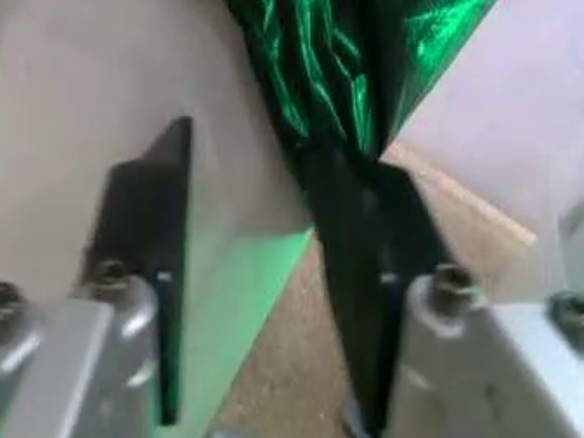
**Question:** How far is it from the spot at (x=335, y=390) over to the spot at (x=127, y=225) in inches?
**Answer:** Around 13.4 inches

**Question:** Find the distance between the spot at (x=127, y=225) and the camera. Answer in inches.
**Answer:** Around 4.0 inches

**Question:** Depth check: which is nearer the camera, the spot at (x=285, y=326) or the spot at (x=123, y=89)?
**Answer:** The spot at (x=123, y=89)

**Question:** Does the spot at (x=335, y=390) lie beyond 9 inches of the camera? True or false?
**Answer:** True

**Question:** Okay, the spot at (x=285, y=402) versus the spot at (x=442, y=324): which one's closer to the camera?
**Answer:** The spot at (x=442, y=324)

